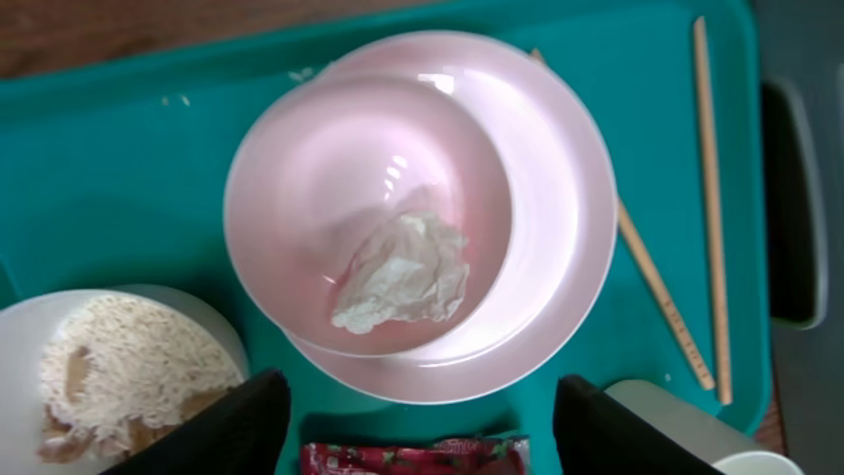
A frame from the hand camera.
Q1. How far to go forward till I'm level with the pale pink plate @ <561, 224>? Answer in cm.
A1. 14.5

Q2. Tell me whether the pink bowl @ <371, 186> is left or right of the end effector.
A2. left

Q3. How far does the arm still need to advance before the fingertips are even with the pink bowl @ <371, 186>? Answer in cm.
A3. 13.8

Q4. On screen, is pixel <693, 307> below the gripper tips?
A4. no

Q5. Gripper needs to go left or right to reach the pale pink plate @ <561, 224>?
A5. right

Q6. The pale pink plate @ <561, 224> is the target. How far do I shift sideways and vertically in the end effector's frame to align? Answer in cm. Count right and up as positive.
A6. (7.6, -2.5)

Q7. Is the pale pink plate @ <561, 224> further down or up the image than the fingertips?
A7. up

